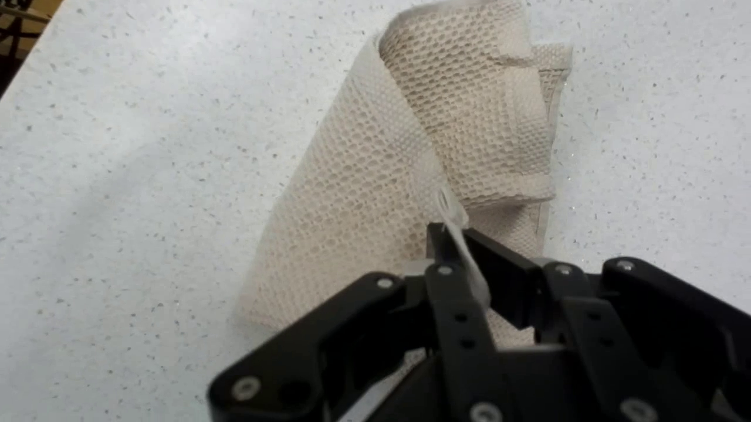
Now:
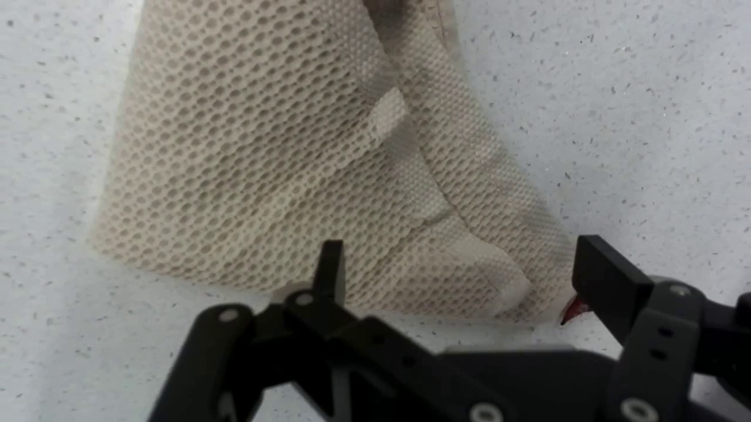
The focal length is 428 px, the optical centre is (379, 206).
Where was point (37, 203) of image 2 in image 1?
[228, 275]
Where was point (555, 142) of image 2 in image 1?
hidden
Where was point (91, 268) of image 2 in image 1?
[242, 332]
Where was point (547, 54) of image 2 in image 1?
[592, 258]
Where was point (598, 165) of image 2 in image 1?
hidden
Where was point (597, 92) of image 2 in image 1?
hidden
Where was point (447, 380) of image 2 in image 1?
on the gripper
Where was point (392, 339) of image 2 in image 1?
on the gripper
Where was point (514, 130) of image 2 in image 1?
hidden
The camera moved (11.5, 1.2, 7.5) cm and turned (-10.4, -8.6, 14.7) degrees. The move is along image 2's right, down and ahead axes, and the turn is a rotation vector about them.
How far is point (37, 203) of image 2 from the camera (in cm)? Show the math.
Match in image 1: (228, 275)
Lens distortion: small
Corrected for the turn = (228, 275) rotated by (10.4, 8.6, -14.7) degrees = (310, 222)
Parallax in x = 310 - 37 = 273 px
Pixels from centre = 310 - 379 = -69 px
Depth = (focal length · move right - pixels from centre · move ahead) / parallax = (428 · 11.5 - (-69) · 7.5) / 273 = (4922 - (-517.5)) / 273 = 5439.5 / 273 = 19.9 cm
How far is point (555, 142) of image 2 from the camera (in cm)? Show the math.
Match in image 1: hidden, so can't triangulate
Depth by eye ≈ 22.3 cm
